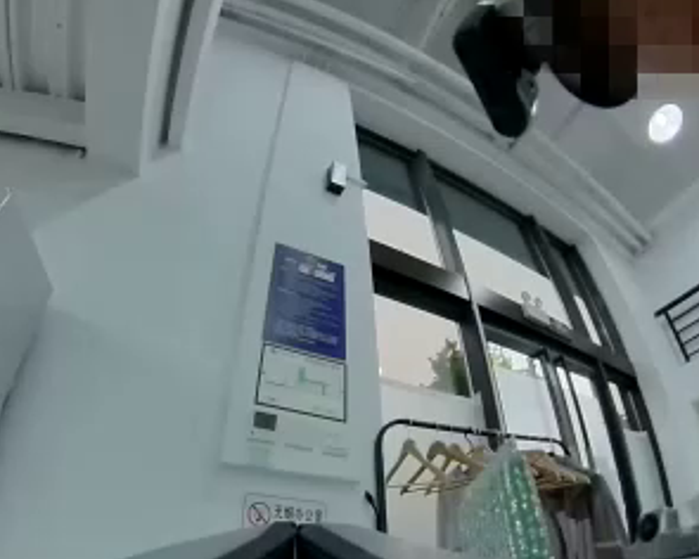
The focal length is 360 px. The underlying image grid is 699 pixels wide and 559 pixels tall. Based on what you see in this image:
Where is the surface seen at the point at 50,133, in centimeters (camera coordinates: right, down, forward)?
(-120.9, -68.0, 119.1)

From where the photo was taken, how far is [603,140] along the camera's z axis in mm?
4401

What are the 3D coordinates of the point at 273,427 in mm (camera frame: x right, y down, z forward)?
(-209, 416, 932)

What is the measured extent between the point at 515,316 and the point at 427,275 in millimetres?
849

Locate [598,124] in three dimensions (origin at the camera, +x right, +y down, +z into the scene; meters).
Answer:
(3.215, -2.089, 4.248)

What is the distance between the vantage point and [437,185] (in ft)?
11.658

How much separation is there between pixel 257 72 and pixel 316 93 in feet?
1.581

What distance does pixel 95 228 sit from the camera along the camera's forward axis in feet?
3.573

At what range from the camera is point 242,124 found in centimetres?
197.4

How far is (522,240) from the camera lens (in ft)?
14.621

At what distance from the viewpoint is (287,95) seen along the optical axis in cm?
249.0

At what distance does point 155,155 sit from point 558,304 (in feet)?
12.419

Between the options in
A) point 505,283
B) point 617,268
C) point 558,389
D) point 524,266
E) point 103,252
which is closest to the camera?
point 103,252

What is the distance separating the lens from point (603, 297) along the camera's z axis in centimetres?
431.6

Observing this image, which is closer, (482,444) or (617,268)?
(482,444)

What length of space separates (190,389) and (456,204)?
357.1 cm

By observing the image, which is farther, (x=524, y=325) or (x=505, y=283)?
(x=505, y=283)

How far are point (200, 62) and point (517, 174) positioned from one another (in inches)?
153.32

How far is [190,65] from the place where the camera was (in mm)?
1308

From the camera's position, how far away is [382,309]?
2.083 meters

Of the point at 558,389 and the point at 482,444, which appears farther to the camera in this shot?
the point at 558,389

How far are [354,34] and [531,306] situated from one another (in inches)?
112.38

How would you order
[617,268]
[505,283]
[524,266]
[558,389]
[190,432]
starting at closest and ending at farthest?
[190,432] < [558,389] < [505,283] < [524,266] < [617,268]
